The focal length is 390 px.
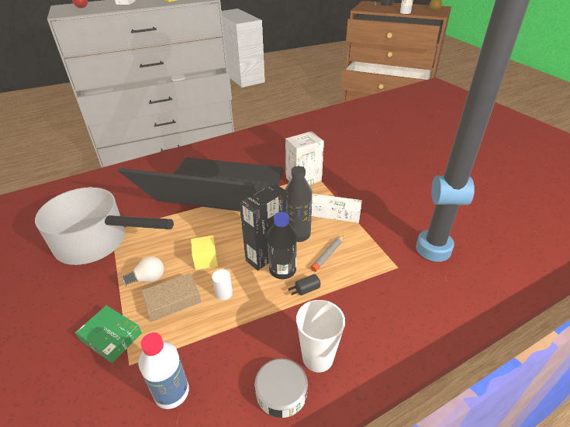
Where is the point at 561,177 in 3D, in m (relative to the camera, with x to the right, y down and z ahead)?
(0.773, -0.103, 1.118)

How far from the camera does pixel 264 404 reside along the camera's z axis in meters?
0.611

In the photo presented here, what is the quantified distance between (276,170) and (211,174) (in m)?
0.189

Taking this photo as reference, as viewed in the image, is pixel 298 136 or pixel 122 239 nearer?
pixel 122 239

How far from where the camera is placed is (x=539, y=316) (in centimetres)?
150.9

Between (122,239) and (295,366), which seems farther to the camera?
(122,239)

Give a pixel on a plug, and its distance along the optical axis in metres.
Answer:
[306, 285], 0.794 metres

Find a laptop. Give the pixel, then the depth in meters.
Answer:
[206, 187], 0.875 meters

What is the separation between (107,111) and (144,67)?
29.8 centimetres

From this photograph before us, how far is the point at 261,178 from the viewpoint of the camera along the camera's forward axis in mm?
1110

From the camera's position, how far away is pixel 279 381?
63.4cm

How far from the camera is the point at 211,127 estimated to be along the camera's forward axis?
7.790 ft

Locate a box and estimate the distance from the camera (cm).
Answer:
(260, 222), 78.5 cm

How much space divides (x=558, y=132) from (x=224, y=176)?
1103mm

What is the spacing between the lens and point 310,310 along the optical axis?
665 millimetres

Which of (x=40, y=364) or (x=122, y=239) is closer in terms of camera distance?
(x=40, y=364)

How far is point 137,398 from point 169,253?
0.332 meters

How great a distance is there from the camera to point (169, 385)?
59.6cm

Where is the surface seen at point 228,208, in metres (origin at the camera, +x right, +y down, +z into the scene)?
(-0.147, -0.014, 1.010)

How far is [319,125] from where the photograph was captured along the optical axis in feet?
4.514
